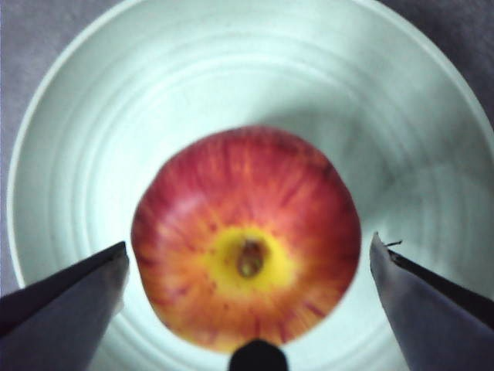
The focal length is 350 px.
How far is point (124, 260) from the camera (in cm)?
12.3
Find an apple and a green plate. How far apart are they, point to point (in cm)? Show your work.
Apple: pixel (245, 255), depth ≈ 9.4 cm
Green plate: pixel (93, 115), depth ≈ 15.2 cm
Offset across the image ≈ 8.3 cm
Depth offset = 15.2 − 9.4 = 5.8 cm
Distance = √(offset across the image² + depth offset²) = √(8.3² + 5.8²) = 10.1 cm
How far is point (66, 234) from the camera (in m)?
0.16
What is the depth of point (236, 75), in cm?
15.0
